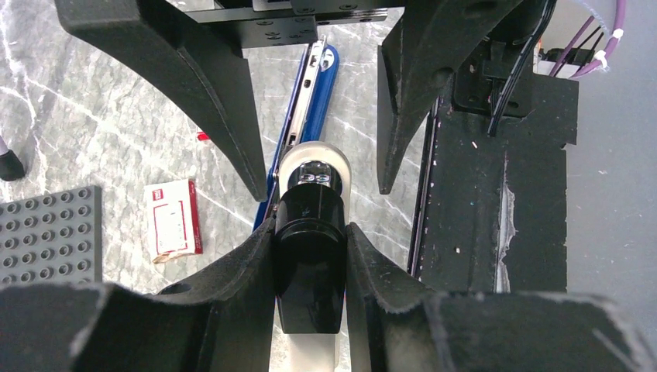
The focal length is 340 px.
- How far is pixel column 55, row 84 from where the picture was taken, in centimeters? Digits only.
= 34.4
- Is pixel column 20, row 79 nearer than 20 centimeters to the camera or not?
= No.
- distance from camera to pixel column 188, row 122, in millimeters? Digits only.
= 324
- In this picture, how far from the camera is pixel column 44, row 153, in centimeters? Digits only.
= 32.2
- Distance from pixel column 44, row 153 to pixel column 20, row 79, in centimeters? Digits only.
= 9.6
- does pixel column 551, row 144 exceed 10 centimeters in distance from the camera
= Yes.
